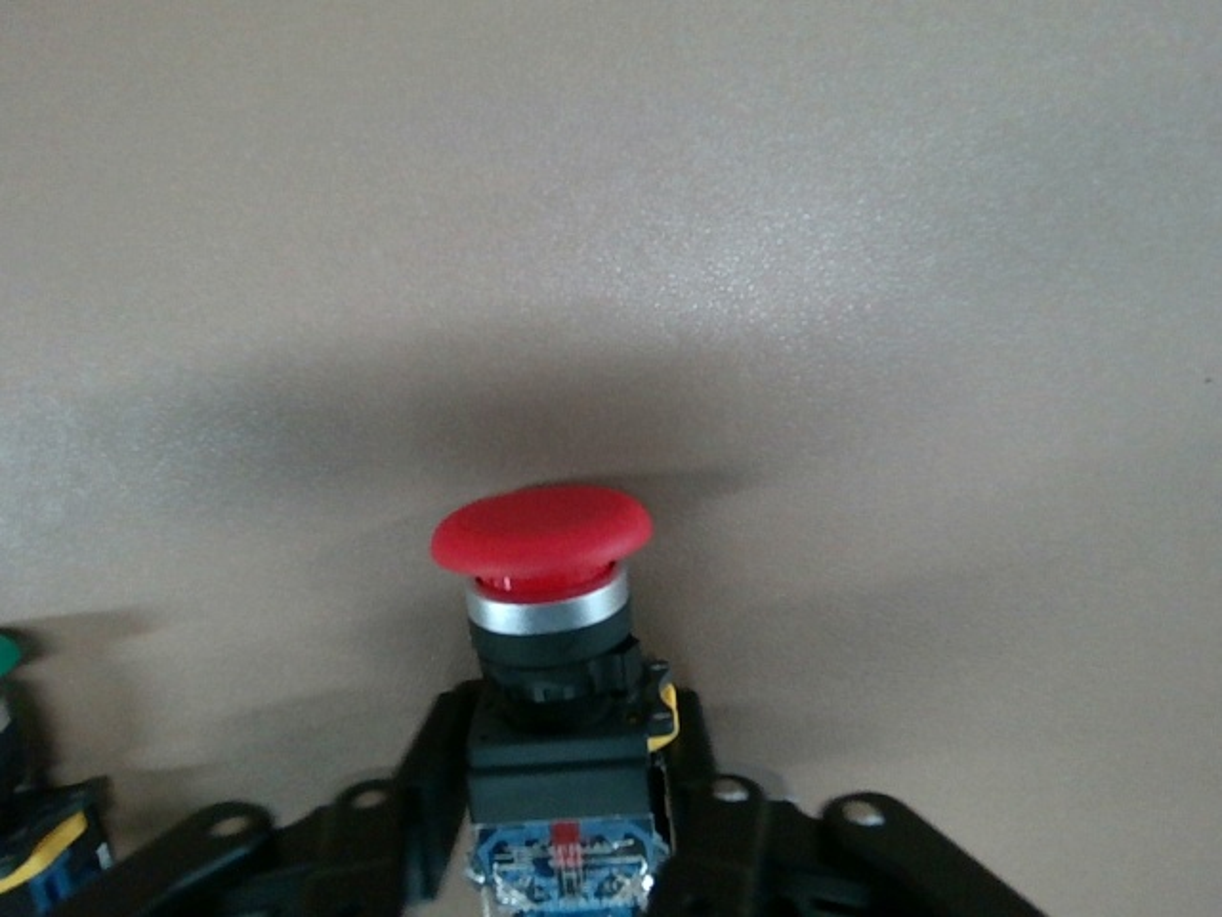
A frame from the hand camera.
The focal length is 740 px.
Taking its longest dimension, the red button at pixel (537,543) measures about 3.7 cm.
